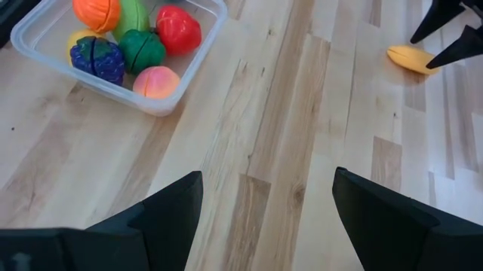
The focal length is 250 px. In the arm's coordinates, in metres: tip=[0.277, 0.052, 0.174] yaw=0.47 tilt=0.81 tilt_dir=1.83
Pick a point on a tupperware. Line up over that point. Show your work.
Tupperware: pixel (176, 92)
Spot straight below the gripper: (219, 223)
Offset right in the picture ≈ -0.055 m
Offset up in the picture ≈ 0.114 m
Picture right, in the arm's axes = (cos(yaw), sin(yaw)) = (cos(0.47), sin(0.47)) = (0.892, 0.453)
Picture up, in the arm's axes = (-sin(yaw), cos(yaw)) = (-0.453, 0.892)
Move = offset right · picture right + offset up · picture up = -0.055 · (0.892, 0.453) + 0.114 · (-0.453, 0.892) = (-0.101, 0.077) m
Target = tip + move = (0.277, 0.052) + (-0.101, 0.077) = (0.176, 0.129) m
Distance to move = √((-0.101)² + 0.077²) = 0.127 m
Lined up already (within 0.02 m)? 0.127 ≥ 0.02, so no
